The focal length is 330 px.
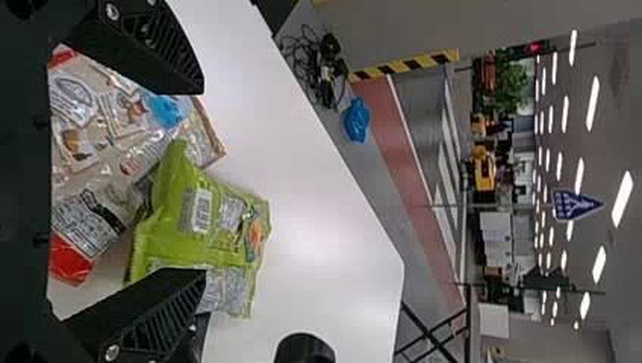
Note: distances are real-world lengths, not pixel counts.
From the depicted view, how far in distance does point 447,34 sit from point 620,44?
4.136m

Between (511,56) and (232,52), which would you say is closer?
(232,52)

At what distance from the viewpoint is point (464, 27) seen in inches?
76.55

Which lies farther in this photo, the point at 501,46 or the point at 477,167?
the point at 477,167

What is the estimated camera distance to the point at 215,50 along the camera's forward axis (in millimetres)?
459

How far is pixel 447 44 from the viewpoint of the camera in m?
2.050

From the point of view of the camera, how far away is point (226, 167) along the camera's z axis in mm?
477

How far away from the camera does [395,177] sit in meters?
3.457

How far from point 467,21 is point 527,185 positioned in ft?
24.688

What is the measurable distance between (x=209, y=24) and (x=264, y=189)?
25.8 centimetres

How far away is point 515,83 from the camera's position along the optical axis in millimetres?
7254

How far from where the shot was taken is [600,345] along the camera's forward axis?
5048mm

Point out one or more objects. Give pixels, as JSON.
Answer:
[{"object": "green bag", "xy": [165, 242]}, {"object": "red-edged bag", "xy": [71, 136]}]

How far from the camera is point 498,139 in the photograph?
324.50 inches

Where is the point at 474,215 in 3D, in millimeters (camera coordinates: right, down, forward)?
(3263, 781, 7204)

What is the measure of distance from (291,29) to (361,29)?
0.501 m

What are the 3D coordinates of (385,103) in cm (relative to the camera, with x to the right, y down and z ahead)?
(59.4, -76.9, 330.2)
